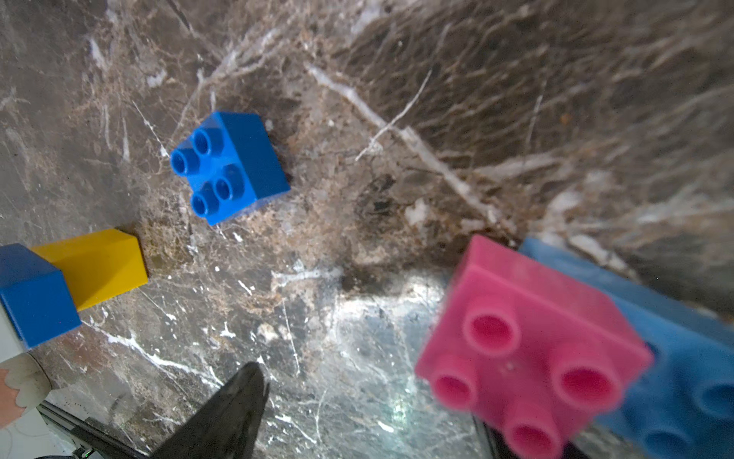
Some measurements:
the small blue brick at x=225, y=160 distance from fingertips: 3.5 inches.
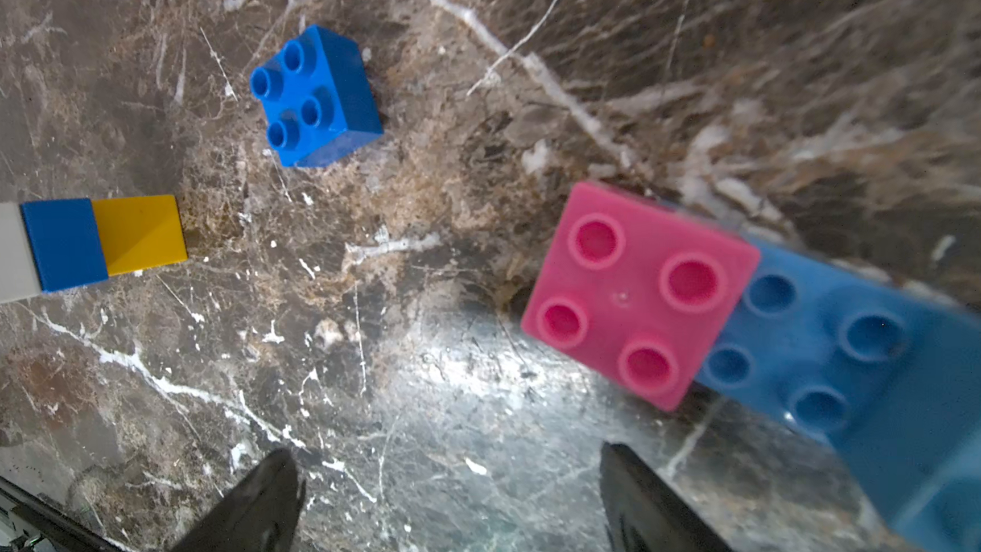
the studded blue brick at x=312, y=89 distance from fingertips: 4.3 inches.
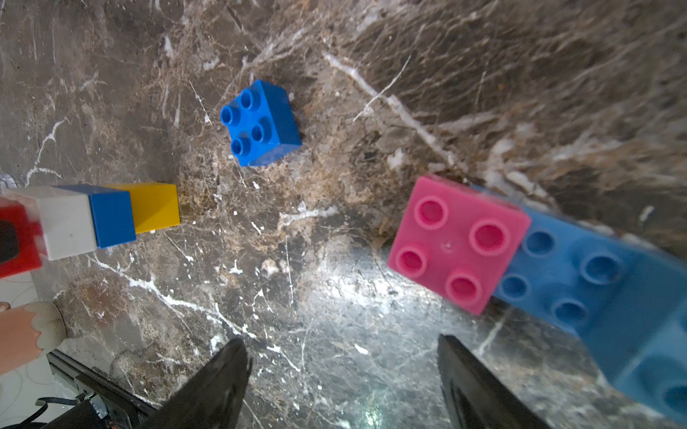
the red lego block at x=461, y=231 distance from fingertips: 2.4 inches.
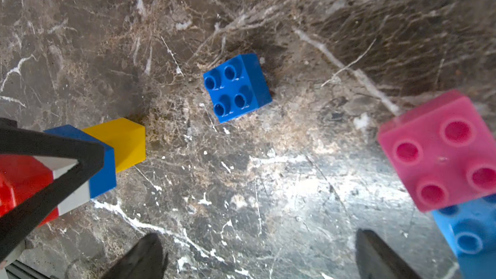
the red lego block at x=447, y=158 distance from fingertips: 2.9 inches.
